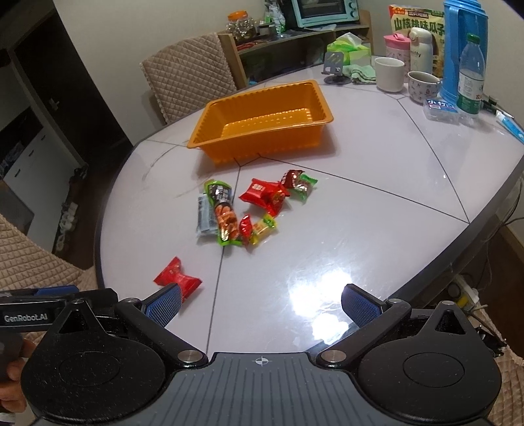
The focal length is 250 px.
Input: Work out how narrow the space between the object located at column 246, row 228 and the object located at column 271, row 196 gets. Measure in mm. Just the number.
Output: 31
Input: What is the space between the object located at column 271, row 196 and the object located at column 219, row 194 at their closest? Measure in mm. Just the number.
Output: 13
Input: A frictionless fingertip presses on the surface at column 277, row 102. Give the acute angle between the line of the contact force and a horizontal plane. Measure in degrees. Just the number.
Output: 14
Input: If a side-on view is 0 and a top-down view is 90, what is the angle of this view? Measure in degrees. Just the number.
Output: 48
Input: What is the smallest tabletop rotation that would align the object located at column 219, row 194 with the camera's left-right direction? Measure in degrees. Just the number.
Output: 78
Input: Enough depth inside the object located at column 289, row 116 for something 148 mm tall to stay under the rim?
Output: No
